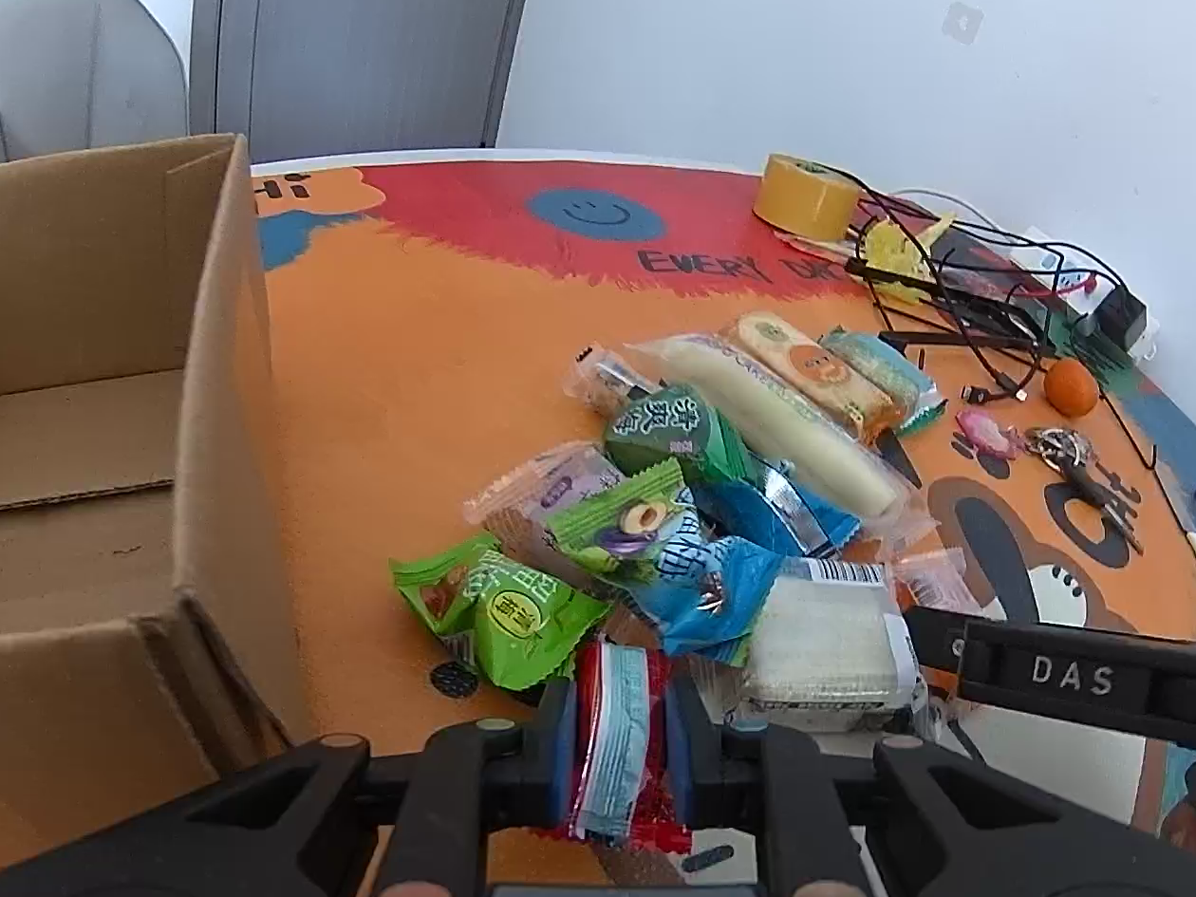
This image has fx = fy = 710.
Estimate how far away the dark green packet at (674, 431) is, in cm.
24.0
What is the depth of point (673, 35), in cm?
112.0
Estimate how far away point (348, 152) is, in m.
1.647
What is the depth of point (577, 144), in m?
1.488
